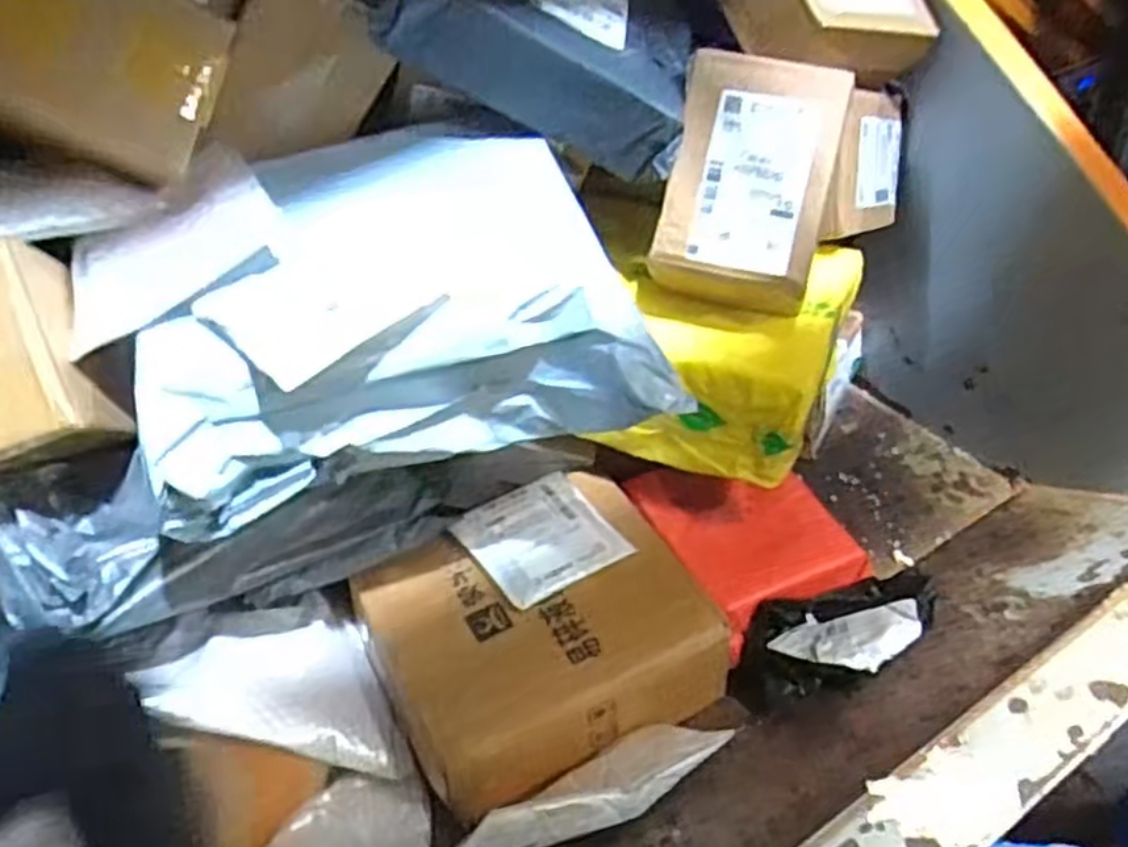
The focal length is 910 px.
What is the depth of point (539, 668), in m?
0.693
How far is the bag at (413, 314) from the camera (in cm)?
62.4
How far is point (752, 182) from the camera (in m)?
0.669
